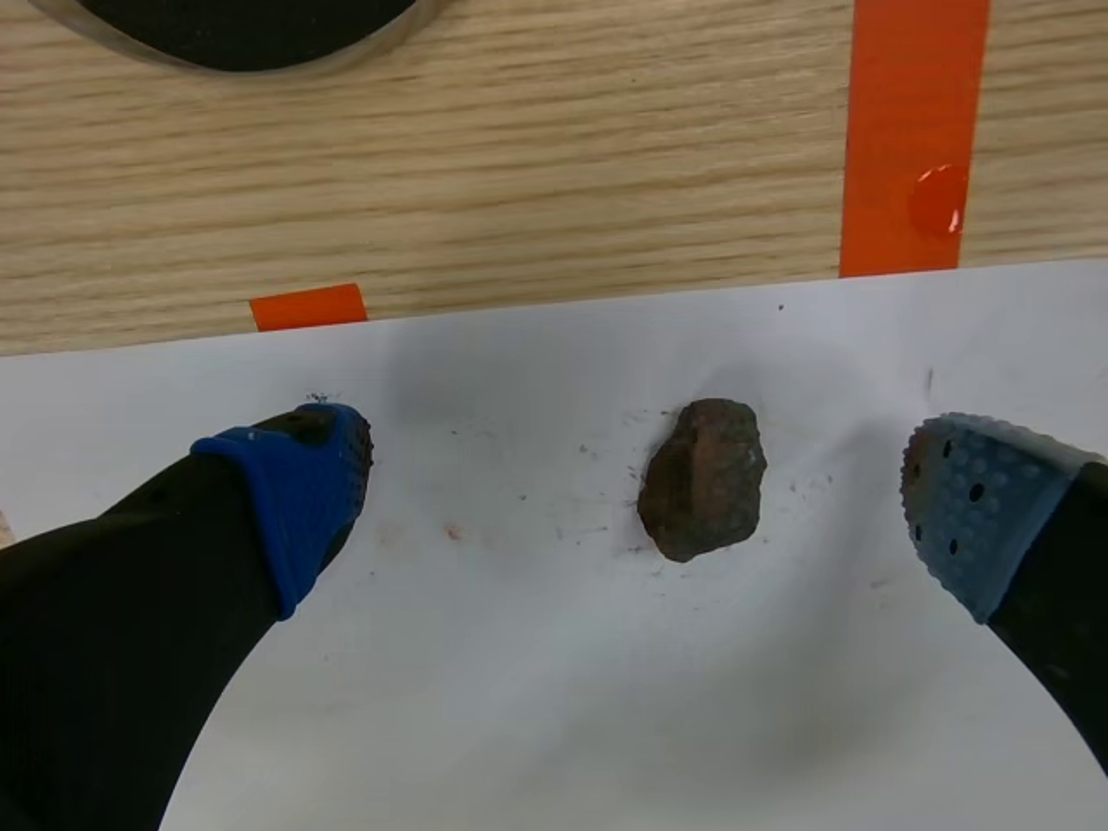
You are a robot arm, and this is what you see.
how long the dark reddish-brown lumpy rock in real life Answer: Probably 2.8 cm.
Width across the dark reddish-brown lumpy rock, please. Answer: Around 2.0 cm across.
From this vantage point, how far off is the dark reddish-brown lumpy rock? Answer: The depth is 11.2 cm.
Range to the paper sheet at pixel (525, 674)? Answer: Maybe 15.0 cm.
